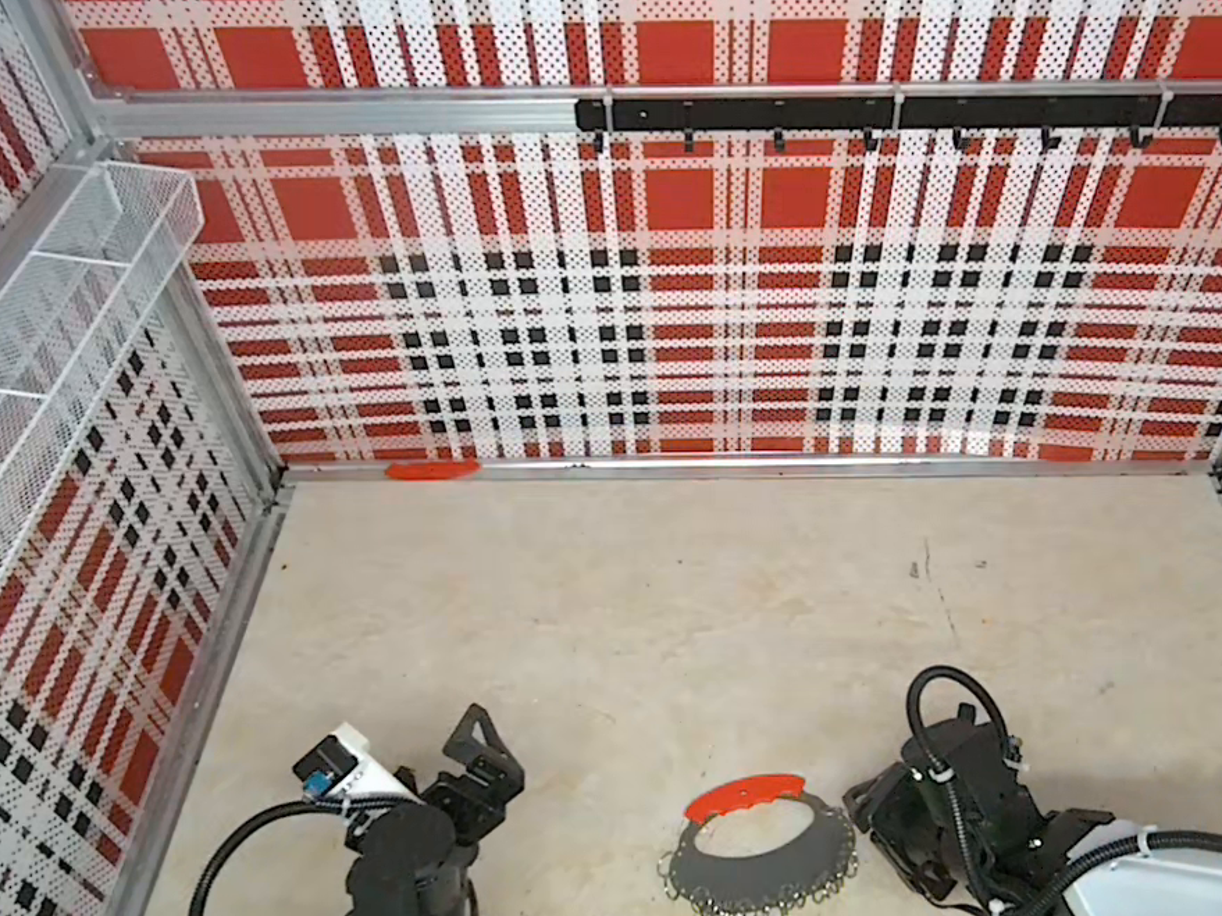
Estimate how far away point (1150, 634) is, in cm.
108.3
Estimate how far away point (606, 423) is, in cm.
127.4
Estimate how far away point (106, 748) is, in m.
0.963
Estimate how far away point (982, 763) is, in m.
0.712
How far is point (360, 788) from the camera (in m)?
0.748
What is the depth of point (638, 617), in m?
1.105
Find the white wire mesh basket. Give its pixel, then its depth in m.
(6, 413), 0.759 m
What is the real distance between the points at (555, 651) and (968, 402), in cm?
58.6
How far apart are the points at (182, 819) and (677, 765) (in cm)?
46.8
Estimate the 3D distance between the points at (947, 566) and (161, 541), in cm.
84.7
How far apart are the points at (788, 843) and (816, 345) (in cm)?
57.1
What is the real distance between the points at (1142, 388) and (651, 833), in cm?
78.2
